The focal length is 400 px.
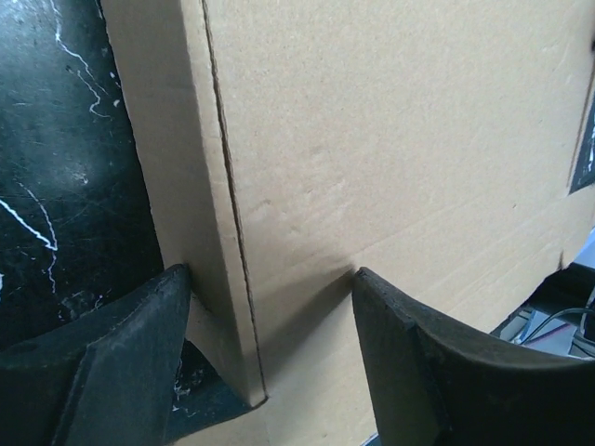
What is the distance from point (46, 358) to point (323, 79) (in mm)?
99

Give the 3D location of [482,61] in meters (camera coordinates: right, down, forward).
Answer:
(0.077, -0.067, 0.171)

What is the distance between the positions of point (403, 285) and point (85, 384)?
0.14 m

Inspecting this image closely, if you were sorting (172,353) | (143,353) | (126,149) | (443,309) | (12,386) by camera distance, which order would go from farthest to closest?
(443,309), (126,149), (172,353), (143,353), (12,386)

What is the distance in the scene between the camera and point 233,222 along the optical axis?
0.371 feet

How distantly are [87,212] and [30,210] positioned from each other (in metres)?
0.02

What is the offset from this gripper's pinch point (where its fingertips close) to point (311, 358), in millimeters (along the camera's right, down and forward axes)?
(16, 31, 1)

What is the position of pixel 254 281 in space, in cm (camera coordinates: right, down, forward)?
(-1.3, 1.8, 12.3)

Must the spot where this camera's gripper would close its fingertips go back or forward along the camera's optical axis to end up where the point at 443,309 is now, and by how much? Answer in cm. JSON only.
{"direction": "forward", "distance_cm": 6.4}

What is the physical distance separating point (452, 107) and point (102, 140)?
13.6 cm

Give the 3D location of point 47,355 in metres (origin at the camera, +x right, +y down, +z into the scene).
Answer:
(-0.042, 0.022, 0.065)

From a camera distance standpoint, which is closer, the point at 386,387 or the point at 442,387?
the point at 442,387

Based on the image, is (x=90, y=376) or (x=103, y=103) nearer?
(x=90, y=376)

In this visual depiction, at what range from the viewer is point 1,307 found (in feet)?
0.43

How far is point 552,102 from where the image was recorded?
0.750 ft

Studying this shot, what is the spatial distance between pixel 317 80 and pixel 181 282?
0.08 metres

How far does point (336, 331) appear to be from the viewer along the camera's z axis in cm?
15.5

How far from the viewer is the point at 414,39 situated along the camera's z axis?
0.14 meters

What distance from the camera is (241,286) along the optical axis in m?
0.12

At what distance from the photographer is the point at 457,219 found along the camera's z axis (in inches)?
7.69

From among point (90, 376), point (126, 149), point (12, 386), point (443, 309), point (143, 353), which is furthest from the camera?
point (443, 309)

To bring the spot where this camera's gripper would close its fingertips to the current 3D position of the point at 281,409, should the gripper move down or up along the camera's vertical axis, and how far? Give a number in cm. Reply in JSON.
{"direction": "down", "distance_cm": 4.9}

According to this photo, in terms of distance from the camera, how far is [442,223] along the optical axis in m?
0.19

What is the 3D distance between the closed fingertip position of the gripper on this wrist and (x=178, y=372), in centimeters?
8.1

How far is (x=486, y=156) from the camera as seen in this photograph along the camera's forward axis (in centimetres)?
19.8

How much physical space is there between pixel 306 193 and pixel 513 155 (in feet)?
0.48

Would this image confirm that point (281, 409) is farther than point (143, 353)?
Yes
